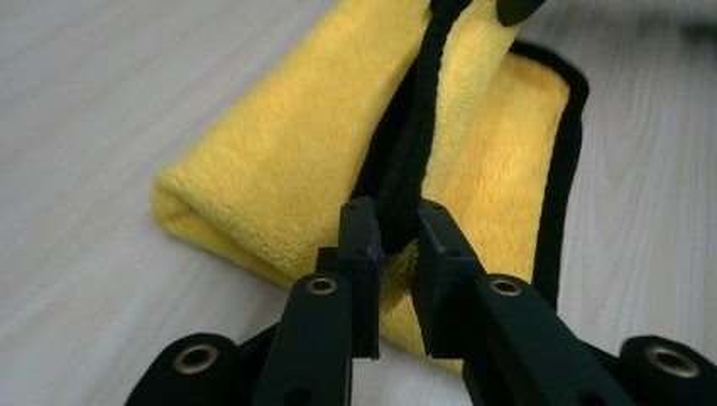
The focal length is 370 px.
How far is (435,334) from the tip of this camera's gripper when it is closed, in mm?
42

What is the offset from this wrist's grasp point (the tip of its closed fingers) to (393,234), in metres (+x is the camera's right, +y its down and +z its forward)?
(0.000, 0.001, -0.016)

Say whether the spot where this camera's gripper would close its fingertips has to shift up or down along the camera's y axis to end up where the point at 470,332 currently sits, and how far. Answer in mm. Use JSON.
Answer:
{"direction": "down", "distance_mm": 19}

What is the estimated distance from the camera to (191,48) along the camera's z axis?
0.206 metres

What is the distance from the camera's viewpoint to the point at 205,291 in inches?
5.63

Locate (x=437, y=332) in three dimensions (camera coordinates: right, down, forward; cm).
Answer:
(1.7, 2.7, 7.8)

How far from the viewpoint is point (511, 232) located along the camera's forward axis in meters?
0.168

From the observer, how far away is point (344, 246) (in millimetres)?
82

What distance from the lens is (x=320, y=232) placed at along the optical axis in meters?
0.142

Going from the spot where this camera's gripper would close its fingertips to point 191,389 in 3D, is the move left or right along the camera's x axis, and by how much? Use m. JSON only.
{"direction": "left", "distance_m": 0.033}

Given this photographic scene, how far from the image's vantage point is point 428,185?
130 mm

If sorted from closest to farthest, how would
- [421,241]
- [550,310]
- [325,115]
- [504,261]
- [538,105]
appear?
[550,310], [421,241], [504,261], [325,115], [538,105]

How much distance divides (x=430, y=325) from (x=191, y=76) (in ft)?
0.598

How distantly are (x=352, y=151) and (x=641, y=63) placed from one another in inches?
8.98

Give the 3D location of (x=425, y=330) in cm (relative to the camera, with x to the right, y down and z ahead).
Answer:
(1.5, 2.9, 8.2)

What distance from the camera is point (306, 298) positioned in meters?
0.068

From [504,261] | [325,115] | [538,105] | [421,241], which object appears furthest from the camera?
[538,105]

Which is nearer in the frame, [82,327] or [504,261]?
[82,327]

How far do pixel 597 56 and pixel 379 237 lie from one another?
0.253 metres

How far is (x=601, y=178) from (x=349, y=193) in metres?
0.140

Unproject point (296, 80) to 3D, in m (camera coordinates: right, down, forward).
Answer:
(-0.033, -0.065, 0.195)

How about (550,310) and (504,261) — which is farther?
(504,261)

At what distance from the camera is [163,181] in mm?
149

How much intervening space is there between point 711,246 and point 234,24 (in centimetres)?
28.7

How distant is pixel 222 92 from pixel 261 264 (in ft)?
0.332

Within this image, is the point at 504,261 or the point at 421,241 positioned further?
the point at 504,261

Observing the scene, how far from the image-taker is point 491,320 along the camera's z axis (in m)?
0.064
